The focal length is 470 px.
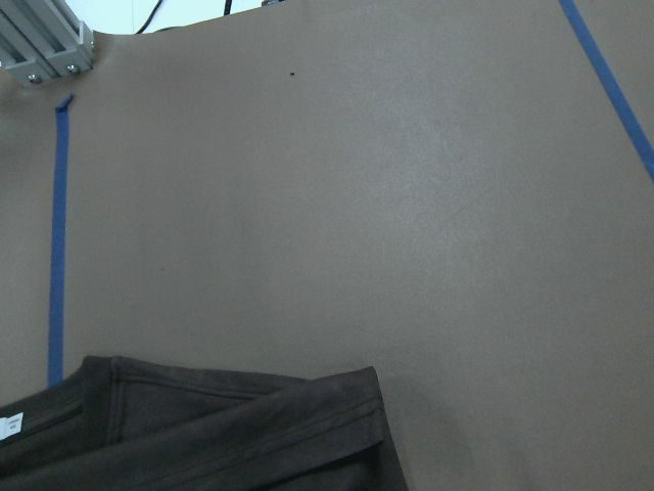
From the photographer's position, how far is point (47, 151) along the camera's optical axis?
36.6 cm

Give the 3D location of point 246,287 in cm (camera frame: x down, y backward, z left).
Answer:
(2.8, -30.5, 5.3)

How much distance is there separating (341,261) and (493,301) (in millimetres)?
95

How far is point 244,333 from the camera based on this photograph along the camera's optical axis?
0.963 feet

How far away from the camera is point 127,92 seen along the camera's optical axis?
1.243 feet

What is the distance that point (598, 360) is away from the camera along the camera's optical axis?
0.863 ft

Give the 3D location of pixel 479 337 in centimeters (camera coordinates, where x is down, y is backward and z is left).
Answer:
(5.4, -27.6, -8.8)

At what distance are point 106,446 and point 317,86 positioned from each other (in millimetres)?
280

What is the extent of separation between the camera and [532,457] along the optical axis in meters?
0.249

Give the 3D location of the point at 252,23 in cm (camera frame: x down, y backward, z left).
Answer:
(-18.3, -39.2, 6.3)

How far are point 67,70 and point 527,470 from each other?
42.7cm

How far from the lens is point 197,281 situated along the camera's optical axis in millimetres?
310

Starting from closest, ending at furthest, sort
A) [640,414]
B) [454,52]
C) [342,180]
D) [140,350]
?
1. [640,414]
2. [140,350]
3. [342,180]
4. [454,52]

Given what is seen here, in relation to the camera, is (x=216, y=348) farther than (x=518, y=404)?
Yes

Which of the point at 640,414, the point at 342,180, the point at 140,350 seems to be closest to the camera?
the point at 640,414

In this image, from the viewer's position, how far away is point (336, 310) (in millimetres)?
292

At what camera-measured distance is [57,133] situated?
37.1cm

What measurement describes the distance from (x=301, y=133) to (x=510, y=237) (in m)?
0.161

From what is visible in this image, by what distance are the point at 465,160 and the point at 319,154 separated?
3.97 inches

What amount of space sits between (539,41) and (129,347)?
35.9 cm

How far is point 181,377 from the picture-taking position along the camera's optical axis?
28.7 centimetres

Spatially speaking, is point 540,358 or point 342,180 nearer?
point 540,358
